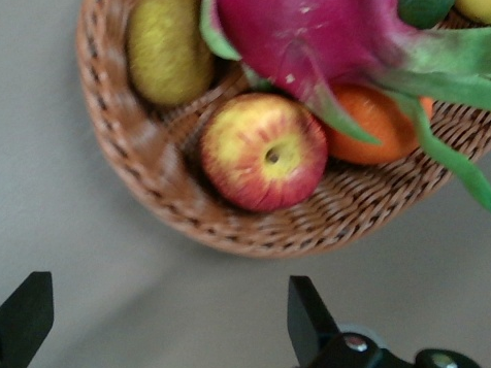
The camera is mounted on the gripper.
The span of the apple at (263, 153) from edge to edge is 7.4 cm.
From the kiwi at (167, 46) to the basket at (134, 155) it is 6.2 cm.
